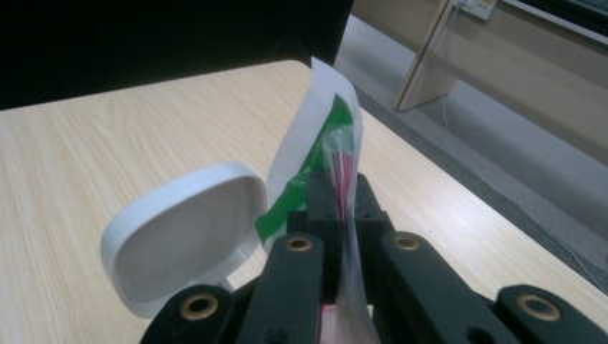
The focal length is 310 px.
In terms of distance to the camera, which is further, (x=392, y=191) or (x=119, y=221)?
(x=392, y=191)

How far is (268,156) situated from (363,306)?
0.341m

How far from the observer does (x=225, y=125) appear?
0.433 metres

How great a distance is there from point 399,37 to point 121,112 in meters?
1.520

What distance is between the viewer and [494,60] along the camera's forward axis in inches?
52.81

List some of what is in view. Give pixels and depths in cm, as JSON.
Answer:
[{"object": "plastic bag", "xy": [346, 162], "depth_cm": 9.7}]

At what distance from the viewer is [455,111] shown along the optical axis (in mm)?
1925

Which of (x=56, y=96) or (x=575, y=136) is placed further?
(x=575, y=136)

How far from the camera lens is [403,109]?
1.772 m

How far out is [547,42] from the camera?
118.5cm

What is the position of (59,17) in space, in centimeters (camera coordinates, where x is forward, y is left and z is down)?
(53.6, 42.1, -27.0)

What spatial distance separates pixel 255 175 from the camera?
138mm

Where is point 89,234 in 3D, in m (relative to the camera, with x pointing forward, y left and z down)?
(0.287, 0.198, 0.057)

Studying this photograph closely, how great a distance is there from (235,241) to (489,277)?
31.1 cm

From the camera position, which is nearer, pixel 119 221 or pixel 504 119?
pixel 119 221

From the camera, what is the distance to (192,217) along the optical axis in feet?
0.420

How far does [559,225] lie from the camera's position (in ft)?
4.562

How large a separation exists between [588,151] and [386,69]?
1226 mm
